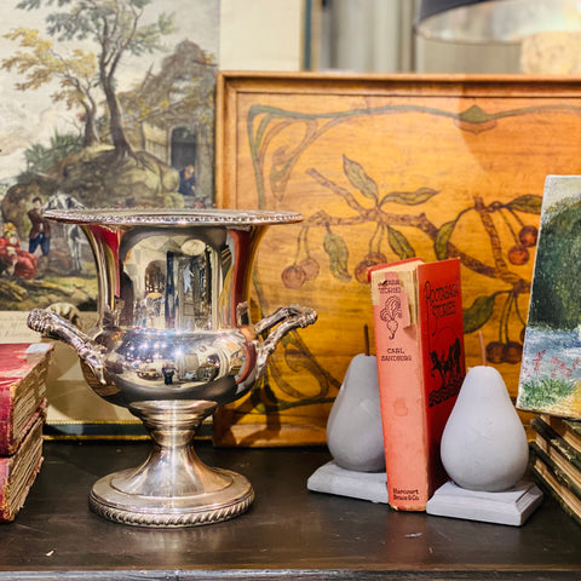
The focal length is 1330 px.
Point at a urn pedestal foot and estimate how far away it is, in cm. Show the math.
Pixel: (172, 476)
Edge pixels: (90, 501), (242, 476)
Size in pixels = √((242 - 90)² + (501 - 476)²) = 154 px
Physical size ≈ 12.5 cm
Depth = focal length · physical size / size in pixels = 1330 · 12.5 / 154 = 108.0 cm
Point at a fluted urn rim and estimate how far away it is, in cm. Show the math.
Pixel: (170, 216)
Edge pixels: (44, 216), (300, 218)
Size in pixels = √((300 - 44)² + (218 - 216)²) = 256 px
Physical size ≈ 20.2 cm
Depth = focal length · physical size / size in pixels = 1330 · 20.2 / 256 = 104.9 cm
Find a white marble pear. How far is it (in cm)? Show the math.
Pixel: (484, 435)
Edge pixels: (481, 366), (487, 490)
Size in pixels = √((487 - 481)² + (490 - 366)²) = 124 px
Physical size ≈ 10.0 cm
Depth = focal length · physical size / size in pixels = 1330 · 10.0 / 124 = 107.3 cm
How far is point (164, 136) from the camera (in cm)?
126.7
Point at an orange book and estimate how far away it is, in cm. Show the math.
Pixel: (418, 369)
Edge pixels: (413, 510), (420, 260)
Size in pixels = √((420 - 413)² + (510 - 260)²) = 250 px
Physical size ≈ 20.3 cm
Depth = focal length · physical size / size in pixels = 1330 · 20.3 / 250 = 108.0 cm
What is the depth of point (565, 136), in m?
1.267
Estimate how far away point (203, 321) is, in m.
1.058
